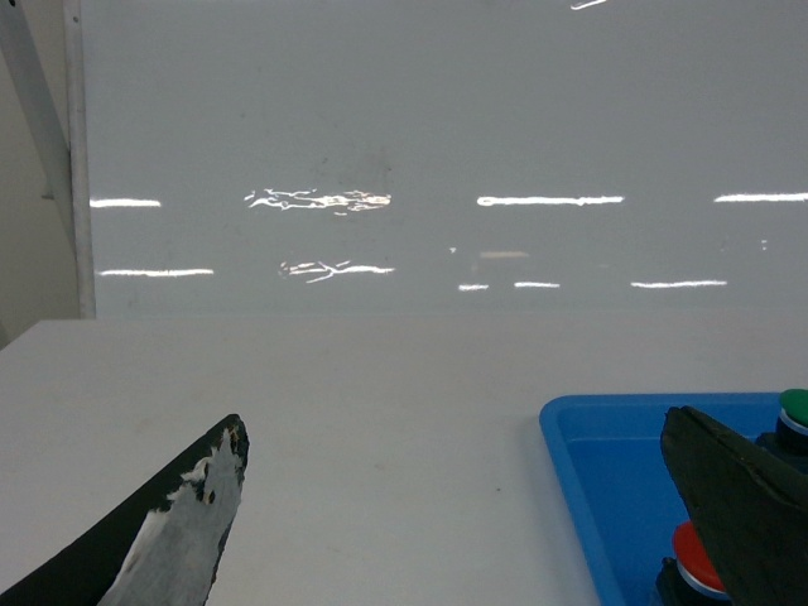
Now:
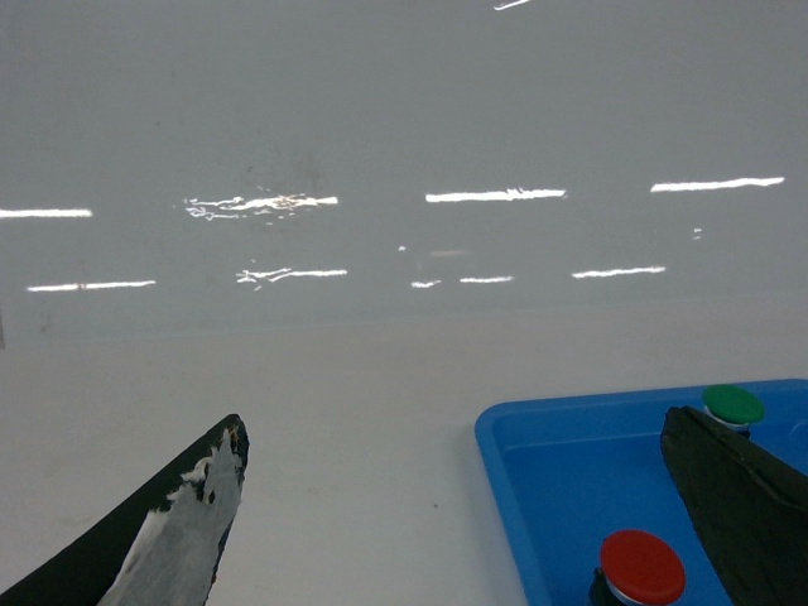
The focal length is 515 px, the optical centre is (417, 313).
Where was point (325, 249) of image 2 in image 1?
[392, 241]
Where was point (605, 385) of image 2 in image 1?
[667, 387]
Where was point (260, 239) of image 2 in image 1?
[332, 228]
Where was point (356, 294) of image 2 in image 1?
[419, 286]
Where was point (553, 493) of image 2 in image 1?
[616, 485]
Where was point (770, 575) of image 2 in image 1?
on the gripper
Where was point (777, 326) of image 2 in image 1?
out of view
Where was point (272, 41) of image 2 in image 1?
[354, 39]
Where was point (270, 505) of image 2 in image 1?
[341, 476]
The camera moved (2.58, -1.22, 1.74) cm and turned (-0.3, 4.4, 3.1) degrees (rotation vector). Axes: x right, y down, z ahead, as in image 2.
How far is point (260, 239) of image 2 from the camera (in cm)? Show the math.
Match in image 1: (332, 228)
Lens distortion: small
Corrected for the turn = (332, 228) rotated by (0.3, -4.4, -3.1) degrees = (286, 230)
Disparity in x = 286 − 260 = 26 px
Pixels from centre = 286 − 417 = -131 px
Depth = (focal length × move right − pixels from centre × move ahead) / disparity = (515 × 2.58 − (-131) × 1.74) / 26 = (1328.7 − (-227.94)) / 26 = 1556.64 / 26 = 59.9 cm
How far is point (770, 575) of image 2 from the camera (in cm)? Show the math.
Match in image 1: it moves with the camera, so can't triangulate
Estimated depth ≈ 7.7 cm
